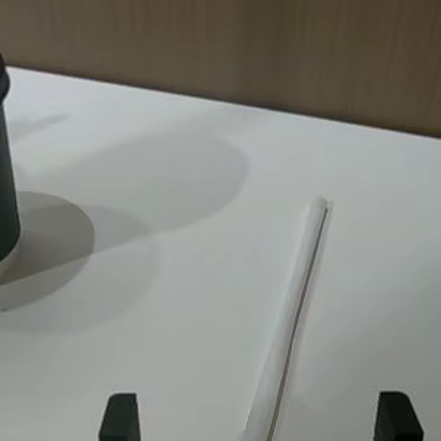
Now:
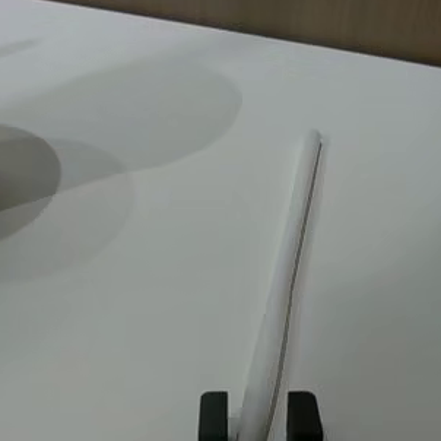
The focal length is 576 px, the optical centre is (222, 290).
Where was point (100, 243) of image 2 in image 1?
[130, 298]
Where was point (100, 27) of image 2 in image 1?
[122, 102]
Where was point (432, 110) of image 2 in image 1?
[417, 174]
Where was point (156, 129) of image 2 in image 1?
[175, 195]
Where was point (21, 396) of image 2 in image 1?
[68, 430]
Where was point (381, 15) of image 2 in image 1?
[371, 91]
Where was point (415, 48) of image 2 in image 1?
[401, 119]
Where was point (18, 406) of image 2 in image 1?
[66, 439]
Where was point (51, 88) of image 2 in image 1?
[82, 159]
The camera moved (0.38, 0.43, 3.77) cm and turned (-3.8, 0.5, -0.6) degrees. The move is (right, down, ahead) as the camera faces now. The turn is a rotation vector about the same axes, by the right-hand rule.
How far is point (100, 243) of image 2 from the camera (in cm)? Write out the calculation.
Same point in image 1: (130, 298)
Lens distortion: small
Corrected for the turn = (130, 298) rotated by (3.8, -0.5, 0.6) degrees = (125, 259)
Parallax in x = 125 - 100 = 25 px
Pixels from centre = 125 - 222 = -97 px
Depth = (focal length · move right - pixels from centre · move ahead) / parallax = (576 · 0.38 - (-97) · 3.77) / 25 = (218.88 - (-365.69)) / 25 = 584.57 / 25 = 23.4 cm
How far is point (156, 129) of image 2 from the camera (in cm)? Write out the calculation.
Same point in image 1: (175, 195)
Lens distortion: small
Corrected for the turn = (175, 195) rotated by (3.8, -0.5, 0.6) degrees = (170, 155)
Parallax in y = 155 - 129 = 26 px
Pixels from centre = 155 - 290 = -135 px
Depth = (focal length · move down - pixels from centre · move ahead) / parallax = (576 · 0.43 - (-135) · 3.77) / 26 = (247.68 - (-508.95)) / 26 = 756.63 / 26 = 29.1 cm
